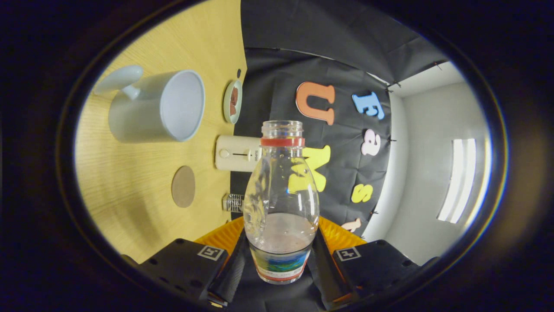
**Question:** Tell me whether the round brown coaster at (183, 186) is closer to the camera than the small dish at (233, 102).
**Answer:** Yes

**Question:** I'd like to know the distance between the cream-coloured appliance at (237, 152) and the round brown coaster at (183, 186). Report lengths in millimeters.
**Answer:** 212 mm

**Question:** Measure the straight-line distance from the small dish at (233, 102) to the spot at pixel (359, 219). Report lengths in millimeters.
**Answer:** 1522 mm

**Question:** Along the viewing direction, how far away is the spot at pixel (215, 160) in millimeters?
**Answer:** 418 mm

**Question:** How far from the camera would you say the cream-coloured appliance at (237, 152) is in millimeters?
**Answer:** 412 mm

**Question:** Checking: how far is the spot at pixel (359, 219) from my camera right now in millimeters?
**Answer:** 1172 mm

